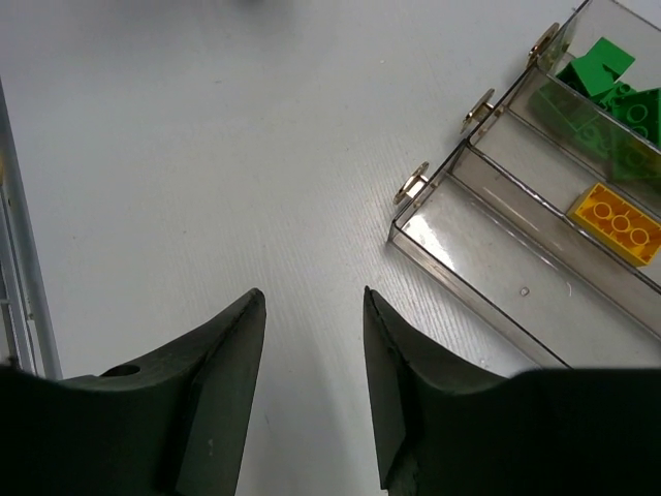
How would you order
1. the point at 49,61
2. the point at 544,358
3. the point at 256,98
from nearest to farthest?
1. the point at 544,358
2. the point at 256,98
3. the point at 49,61

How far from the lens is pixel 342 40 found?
0.374 meters

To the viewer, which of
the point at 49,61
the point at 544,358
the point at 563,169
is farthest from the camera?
the point at 49,61

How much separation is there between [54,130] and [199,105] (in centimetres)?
14.3

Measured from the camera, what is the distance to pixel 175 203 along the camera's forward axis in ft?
1.175

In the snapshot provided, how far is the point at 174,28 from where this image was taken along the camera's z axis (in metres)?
0.390

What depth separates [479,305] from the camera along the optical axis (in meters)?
0.324

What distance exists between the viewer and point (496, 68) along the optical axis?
358mm

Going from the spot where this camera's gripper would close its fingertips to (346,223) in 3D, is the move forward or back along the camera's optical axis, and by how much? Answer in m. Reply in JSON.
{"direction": "forward", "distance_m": 0.194}

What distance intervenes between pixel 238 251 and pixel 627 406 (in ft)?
1.085

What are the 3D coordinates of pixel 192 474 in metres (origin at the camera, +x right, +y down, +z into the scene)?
(-0.027, 0.043, 0.078)

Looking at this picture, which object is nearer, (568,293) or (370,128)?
(568,293)

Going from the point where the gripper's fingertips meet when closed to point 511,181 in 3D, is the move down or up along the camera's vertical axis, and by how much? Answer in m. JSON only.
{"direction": "up", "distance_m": 0.067}

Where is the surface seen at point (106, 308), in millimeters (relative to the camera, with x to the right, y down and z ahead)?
(-193, 47, 346)

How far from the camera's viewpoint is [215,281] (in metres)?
0.343

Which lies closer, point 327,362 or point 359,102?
point 327,362

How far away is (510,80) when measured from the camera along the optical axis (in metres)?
0.355

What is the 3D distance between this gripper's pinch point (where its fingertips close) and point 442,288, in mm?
204

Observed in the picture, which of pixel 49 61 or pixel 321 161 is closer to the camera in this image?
pixel 321 161

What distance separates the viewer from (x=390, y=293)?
331mm

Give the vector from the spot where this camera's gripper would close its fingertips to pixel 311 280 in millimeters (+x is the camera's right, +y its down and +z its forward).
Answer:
(-10, 5, 188)

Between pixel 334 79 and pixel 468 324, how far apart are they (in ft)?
0.805

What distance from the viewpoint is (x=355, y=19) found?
0.377m

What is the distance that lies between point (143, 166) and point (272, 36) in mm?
172

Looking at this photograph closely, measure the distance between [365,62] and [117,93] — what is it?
237 mm

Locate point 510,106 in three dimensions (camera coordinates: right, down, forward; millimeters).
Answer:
(154, -126, 344)

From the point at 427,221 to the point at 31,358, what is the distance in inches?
14.11
